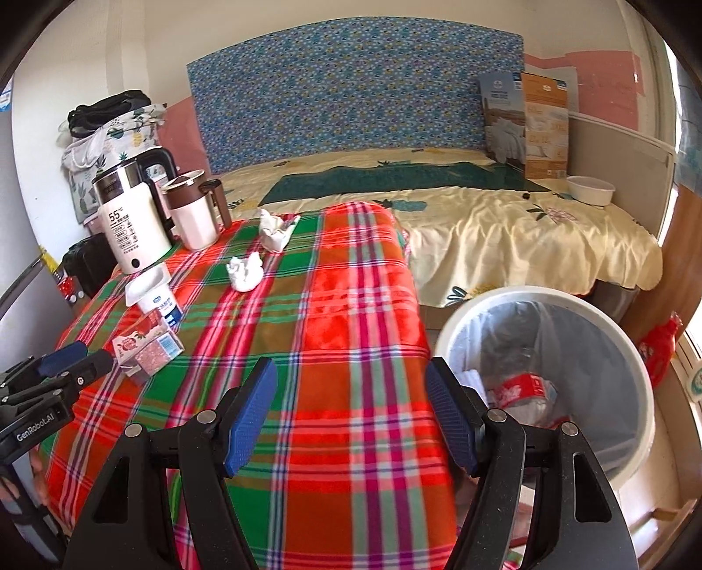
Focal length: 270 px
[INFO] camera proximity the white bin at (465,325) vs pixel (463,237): The white bin at (465,325)
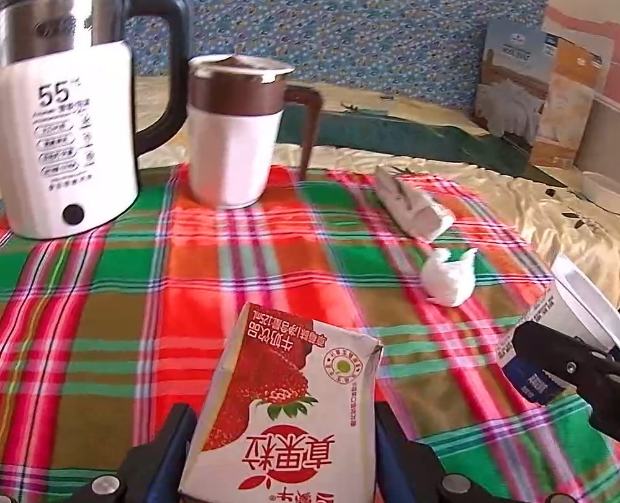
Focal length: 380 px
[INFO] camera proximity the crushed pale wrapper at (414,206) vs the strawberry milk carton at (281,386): The strawberry milk carton
